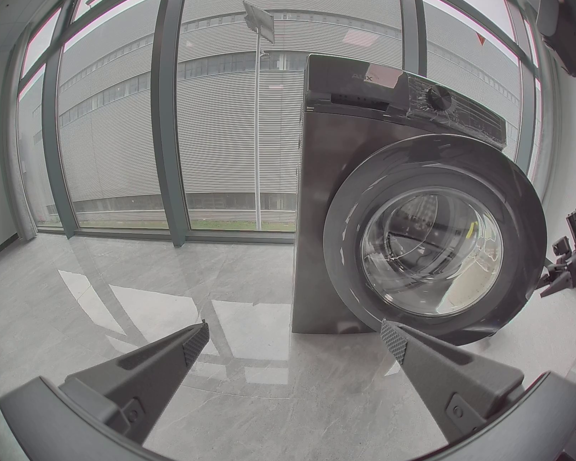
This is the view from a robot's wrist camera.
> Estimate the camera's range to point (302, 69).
0.839 m.
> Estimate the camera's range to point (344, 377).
0.498 m.
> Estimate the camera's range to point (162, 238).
1.259 m.
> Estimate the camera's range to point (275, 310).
0.765 m.
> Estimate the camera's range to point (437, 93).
0.271 m.
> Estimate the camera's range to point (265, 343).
0.619 m.
